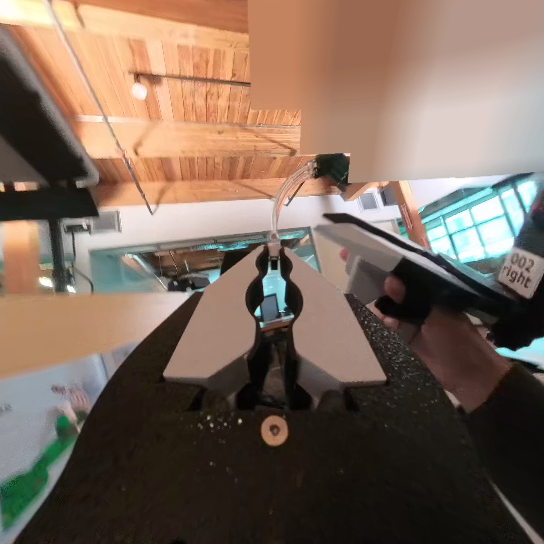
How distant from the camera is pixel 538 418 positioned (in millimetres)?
153

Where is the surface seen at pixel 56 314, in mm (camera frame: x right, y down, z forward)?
(-261, 52, 276)

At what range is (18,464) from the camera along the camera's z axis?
19.5cm

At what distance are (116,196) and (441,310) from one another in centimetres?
443.7

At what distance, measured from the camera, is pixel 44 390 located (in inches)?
9.13

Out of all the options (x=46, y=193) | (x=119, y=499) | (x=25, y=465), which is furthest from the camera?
(x=46, y=193)

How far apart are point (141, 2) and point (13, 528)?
2558mm

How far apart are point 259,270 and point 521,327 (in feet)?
0.68

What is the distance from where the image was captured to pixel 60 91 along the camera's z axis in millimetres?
2188

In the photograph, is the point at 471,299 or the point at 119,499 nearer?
the point at 119,499

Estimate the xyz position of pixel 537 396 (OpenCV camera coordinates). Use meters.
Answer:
(0.185, 0.087, 0.159)

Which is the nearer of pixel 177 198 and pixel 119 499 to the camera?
pixel 119 499

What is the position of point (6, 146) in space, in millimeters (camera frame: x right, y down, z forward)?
(-431, -204, 370)

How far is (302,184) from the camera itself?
179.41 inches

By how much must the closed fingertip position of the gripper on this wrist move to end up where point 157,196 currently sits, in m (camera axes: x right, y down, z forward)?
(-1.877, -1.223, 3.604)

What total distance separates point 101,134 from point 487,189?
256.51 inches

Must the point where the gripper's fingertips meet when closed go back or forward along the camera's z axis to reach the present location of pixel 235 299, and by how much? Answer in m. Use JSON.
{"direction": "back", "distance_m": 0.061}

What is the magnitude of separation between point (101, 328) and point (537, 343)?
0.89 m

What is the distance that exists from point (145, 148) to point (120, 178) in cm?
127.1

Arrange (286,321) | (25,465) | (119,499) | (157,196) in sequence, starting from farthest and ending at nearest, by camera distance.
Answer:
(157,196)
(286,321)
(25,465)
(119,499)

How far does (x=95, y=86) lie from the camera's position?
7.240ft

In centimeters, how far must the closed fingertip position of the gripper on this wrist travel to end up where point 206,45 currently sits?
242.7

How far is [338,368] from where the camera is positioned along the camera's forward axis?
67mm

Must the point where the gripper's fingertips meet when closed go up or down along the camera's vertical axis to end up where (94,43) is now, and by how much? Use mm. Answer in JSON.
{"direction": "up", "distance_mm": 1886}

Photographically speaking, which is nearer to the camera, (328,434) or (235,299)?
(328,434)

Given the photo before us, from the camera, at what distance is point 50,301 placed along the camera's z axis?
279 mm

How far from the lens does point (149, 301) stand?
15.73 inches
